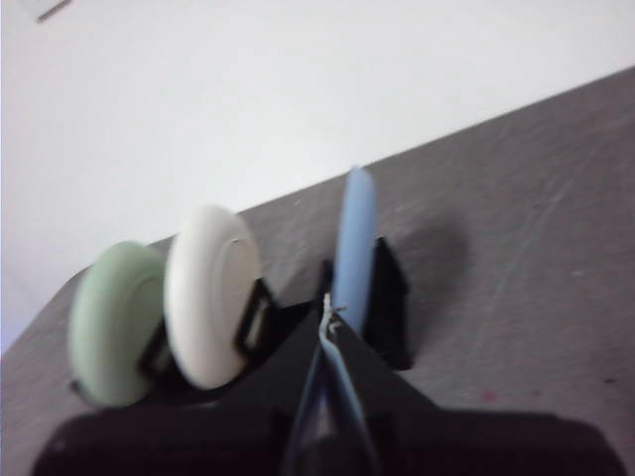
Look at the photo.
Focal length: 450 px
> need to line the fingers up with the green plate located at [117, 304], which way, left or right?
left
> How far should I advance the hand so its fingertips are level with the green plate?
0.312 m
